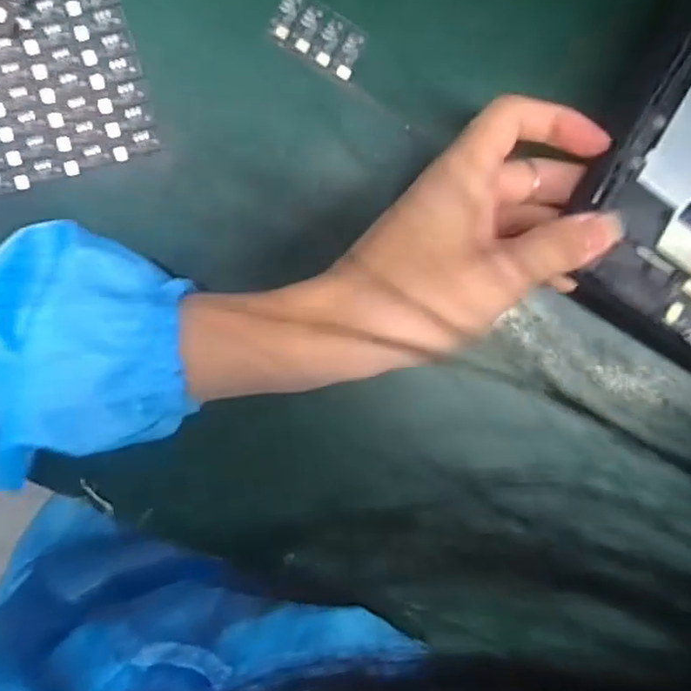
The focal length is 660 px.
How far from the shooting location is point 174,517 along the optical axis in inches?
14.21

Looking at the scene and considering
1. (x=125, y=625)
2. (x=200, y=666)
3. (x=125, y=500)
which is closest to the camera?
(x=200, y=666)

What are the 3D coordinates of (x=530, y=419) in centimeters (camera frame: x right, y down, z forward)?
(10.1, 4.0, 36.5)

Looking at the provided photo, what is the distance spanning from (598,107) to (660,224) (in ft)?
0.244

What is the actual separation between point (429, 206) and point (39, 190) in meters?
0.199

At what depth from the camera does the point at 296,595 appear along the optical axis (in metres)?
0.361

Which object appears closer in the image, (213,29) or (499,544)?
(213,29)

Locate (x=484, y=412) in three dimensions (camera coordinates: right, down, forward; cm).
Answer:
(7.6, 3.6, 36.7)

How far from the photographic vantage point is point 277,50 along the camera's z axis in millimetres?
323

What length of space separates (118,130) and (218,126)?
4.9 cm

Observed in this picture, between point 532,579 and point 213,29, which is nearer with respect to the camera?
point 213,29

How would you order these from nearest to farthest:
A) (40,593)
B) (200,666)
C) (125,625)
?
1. (200,666)
2. (125,625)
3. (40,593)

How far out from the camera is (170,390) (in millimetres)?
261

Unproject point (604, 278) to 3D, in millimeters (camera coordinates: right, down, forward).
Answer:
(111, -29, 282)

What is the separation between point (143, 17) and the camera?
315mm

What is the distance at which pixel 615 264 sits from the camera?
284 mm

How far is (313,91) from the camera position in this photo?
1.069 feet

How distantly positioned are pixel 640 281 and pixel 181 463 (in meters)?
0.246

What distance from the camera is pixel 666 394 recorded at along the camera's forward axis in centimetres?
36.1

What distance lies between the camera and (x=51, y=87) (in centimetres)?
31.8

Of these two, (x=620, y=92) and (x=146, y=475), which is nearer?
(x=620, y=92)

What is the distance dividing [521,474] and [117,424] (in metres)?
0.218

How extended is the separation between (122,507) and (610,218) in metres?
0.278
